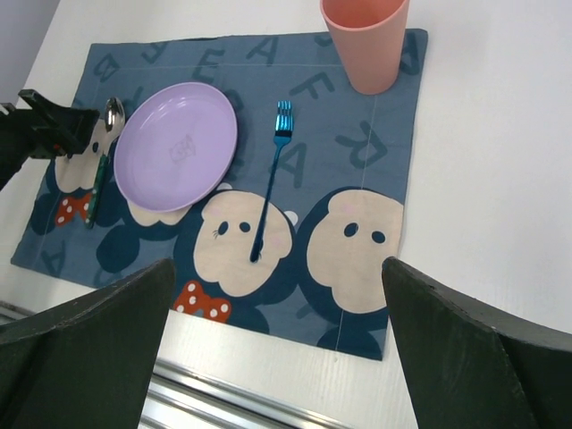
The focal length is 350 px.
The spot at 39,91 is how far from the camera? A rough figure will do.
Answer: 66 cm.
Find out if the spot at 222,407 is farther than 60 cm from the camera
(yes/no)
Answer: No.
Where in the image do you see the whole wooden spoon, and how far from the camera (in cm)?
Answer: I'd need a view that shows the whole wooden spoon, and this one doesn't.
